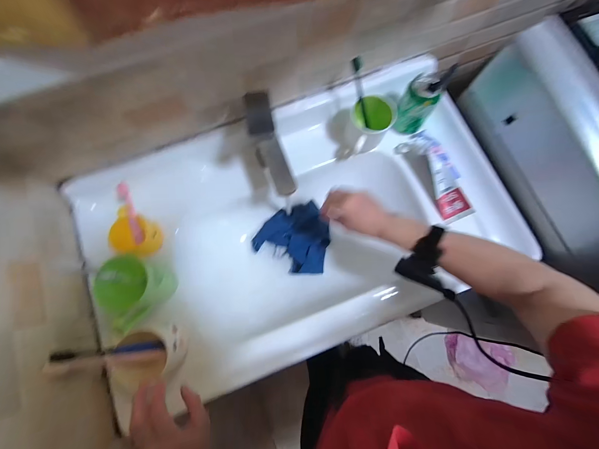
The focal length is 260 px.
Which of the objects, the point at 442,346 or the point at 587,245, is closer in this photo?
the point at 587,245

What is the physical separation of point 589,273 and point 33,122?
0.959 m

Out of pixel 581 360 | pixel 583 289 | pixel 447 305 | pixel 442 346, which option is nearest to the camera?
pixel 581 360

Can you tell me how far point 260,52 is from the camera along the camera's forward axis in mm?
390

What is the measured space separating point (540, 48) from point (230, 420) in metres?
1.097

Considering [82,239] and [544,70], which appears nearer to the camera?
[544,70]

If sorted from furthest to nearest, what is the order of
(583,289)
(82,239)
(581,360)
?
(82,239), (583,289), (581,360)

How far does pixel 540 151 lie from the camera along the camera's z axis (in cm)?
44.3

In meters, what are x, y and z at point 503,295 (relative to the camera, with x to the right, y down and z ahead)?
(0.252, 0.087, 0.320)

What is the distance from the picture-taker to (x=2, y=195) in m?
0.380

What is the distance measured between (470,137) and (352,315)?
437 mm

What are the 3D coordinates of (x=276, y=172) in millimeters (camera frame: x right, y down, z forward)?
(-43, -95, 478)

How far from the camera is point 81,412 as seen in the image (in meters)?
0.368

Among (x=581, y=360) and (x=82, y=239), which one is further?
(x=82, y=239)

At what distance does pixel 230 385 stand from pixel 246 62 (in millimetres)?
531

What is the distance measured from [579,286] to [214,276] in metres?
0.576

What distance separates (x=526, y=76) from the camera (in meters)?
0.427

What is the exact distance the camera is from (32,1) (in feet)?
0.461

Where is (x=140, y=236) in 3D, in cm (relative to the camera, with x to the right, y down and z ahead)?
(-28.6, 2.2, 46.8)

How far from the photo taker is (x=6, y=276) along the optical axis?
33.5 centimetres

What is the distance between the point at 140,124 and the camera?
445mm

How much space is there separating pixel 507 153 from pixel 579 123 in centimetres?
10.9

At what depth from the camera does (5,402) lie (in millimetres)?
297
